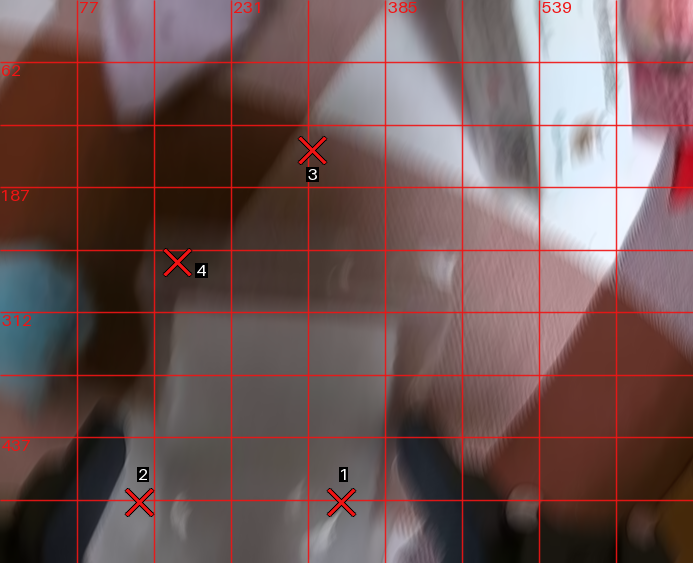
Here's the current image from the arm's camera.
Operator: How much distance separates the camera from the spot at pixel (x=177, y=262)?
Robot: 12.5 cm
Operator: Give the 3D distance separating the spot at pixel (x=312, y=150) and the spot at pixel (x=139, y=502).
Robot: 12.8 cm
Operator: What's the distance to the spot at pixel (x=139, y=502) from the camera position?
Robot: 12.9 cm
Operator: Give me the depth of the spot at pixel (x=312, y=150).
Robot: 12.6 cm
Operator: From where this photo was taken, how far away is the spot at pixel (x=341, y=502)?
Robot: 12.5 cm
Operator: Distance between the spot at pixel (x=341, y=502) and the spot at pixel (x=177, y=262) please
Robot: 8.8 cm
